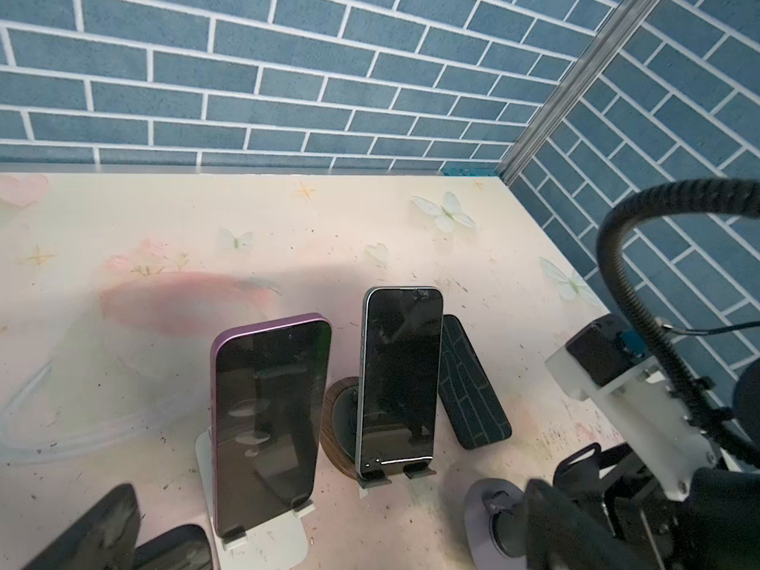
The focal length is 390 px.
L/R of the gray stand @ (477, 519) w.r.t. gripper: right
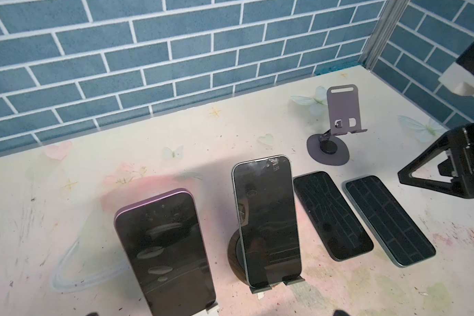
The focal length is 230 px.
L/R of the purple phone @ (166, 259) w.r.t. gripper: left
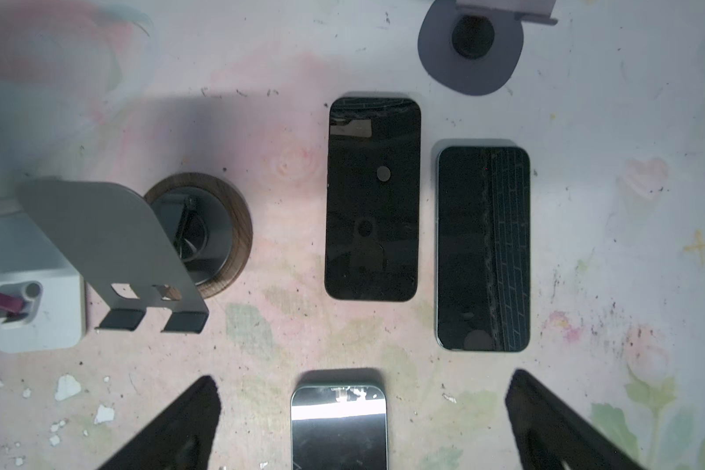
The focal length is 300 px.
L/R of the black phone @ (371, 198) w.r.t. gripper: right
